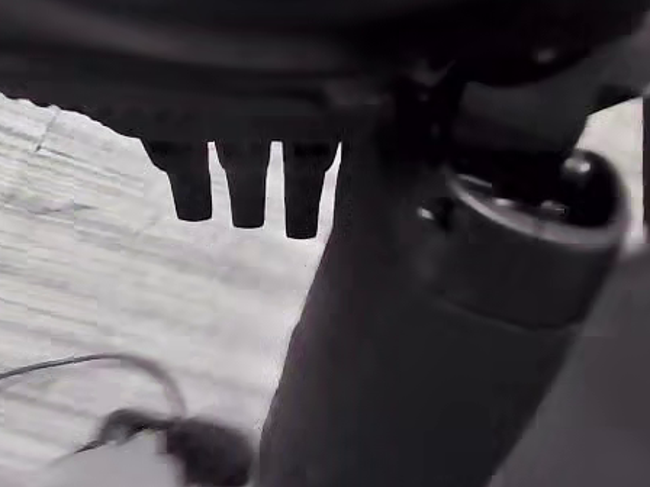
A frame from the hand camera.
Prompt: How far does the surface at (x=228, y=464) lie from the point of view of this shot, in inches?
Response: About 21.8 inches.

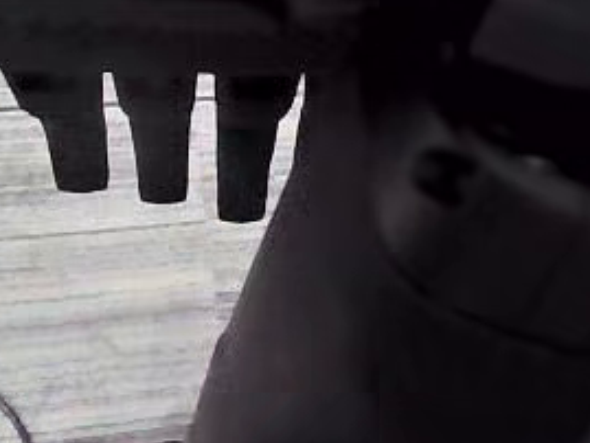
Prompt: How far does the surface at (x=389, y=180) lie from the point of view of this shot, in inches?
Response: About 2.6 inches.

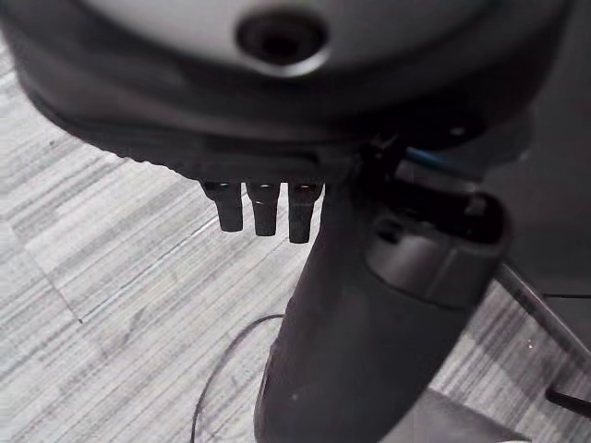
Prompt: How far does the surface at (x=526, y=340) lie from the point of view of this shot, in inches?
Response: About 25.1 inches.

